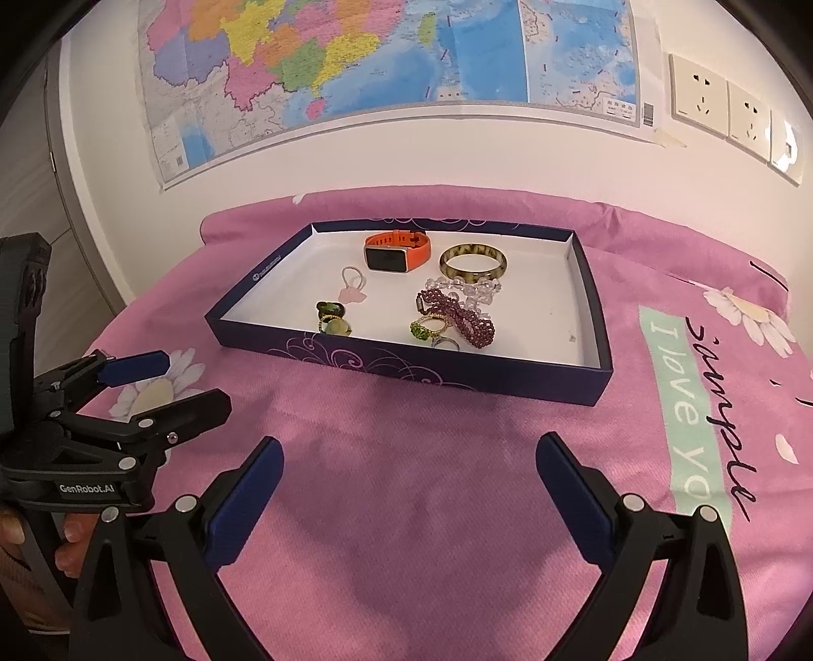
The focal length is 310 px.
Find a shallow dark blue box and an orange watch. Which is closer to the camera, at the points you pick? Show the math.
Shallow dark blue box: pixel (577, 380), depth: about 14.8 cm
Orange watch: pixel (399, 251), depth: about 26.8 cm
Compare the depths: 14.8 < 26.8
Closer to the camera: shallow dark blue box
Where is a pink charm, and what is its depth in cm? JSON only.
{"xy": [351, 295], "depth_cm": 25.6}
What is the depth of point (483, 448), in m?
0.153
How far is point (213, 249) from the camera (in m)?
0.458
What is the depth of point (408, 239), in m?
0.313
